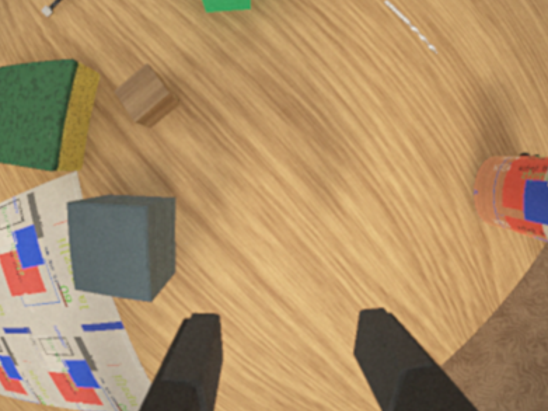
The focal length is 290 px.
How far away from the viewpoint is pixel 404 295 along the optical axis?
0.18 metres

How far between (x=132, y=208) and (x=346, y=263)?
0.13 meters

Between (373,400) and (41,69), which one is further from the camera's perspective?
(373,400)

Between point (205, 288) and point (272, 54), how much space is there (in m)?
0.15

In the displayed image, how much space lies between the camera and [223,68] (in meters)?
0.16

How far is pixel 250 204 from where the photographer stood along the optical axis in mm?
170

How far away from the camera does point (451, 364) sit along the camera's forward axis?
1.176ft

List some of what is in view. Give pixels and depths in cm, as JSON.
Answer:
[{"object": "cube", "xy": [146, 97], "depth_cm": 13.6}, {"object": "sponge", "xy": [34, 114], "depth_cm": 12.3}, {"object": "bolt", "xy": [49, 10], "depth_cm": 13.7}]

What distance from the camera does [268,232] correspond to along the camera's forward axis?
0.17 metres

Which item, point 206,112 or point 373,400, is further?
point 373,400

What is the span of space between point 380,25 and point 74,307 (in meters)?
0.30

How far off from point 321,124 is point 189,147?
81 millimetres

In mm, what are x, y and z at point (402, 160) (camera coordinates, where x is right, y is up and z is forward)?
(84, 30, 172)

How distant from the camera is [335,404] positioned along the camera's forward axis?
19.2 cm

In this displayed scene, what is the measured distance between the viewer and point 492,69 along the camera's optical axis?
167mm

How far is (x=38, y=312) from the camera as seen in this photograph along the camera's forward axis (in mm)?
170

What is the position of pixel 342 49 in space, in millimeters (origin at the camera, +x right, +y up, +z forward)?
(44, 100, 162)

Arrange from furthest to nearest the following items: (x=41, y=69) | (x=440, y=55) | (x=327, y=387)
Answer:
(x=327, y=387) > (x=440, y=55) > (x=41, y=69)
